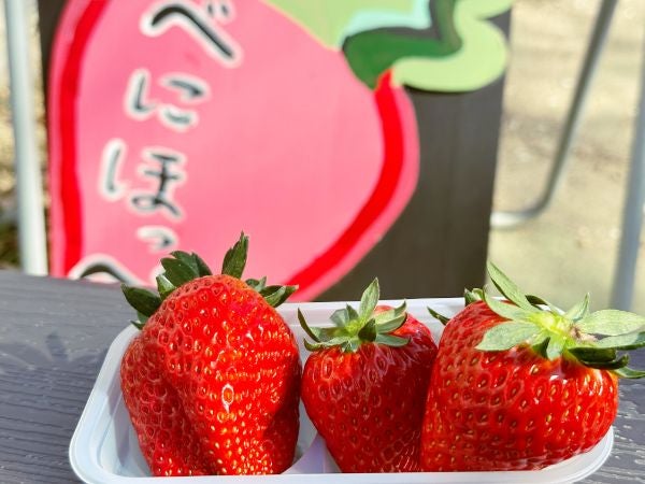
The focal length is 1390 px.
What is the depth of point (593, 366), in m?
0.351
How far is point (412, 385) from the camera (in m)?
0.384
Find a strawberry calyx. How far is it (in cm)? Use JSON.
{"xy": [192, 271], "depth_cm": 40.3}
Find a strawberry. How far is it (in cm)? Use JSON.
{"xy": [213, 370], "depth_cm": 37.4}
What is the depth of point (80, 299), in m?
0.512
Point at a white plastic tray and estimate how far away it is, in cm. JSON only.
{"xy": [311, 466], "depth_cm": 40.0}
